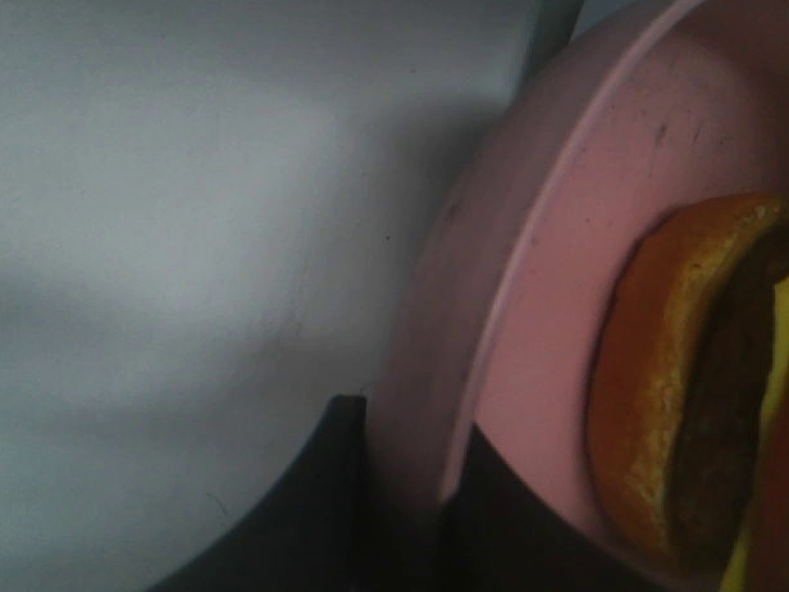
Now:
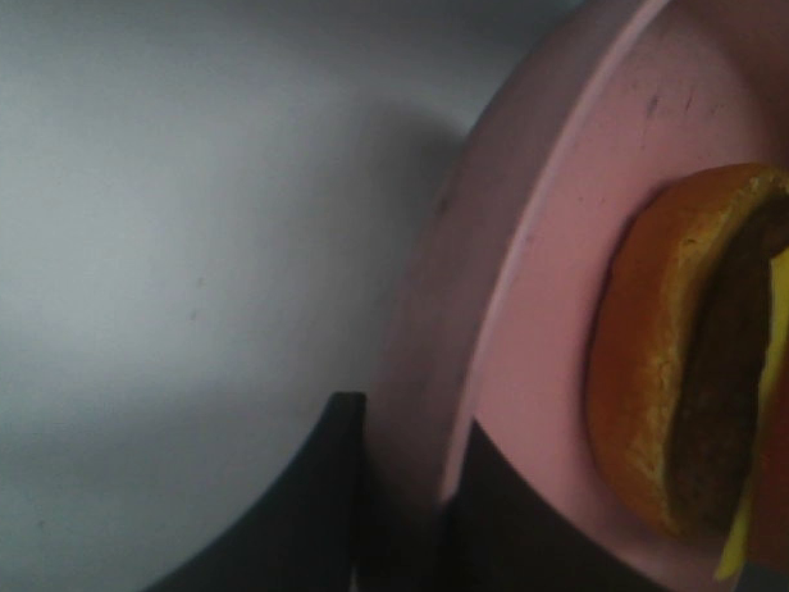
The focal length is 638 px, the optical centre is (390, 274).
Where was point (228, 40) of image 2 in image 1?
out of view
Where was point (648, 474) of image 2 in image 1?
moved
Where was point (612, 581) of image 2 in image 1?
on the gripper
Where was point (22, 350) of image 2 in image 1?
out of view
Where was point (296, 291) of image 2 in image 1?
[140, 364]
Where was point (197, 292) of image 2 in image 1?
out of view
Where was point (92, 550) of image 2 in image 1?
out of view
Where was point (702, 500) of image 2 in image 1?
moved
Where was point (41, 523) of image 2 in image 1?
out of view
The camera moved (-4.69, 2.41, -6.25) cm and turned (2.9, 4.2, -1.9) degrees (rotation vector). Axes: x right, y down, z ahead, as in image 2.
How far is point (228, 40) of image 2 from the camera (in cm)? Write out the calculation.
Match in image 1: out of view, so can't triangulate
Depth ≈ 19.8 cm
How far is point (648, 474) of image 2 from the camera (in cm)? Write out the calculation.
Match in image 1: it moved, so can't triangulate
Depth ≈ 14.3 cm
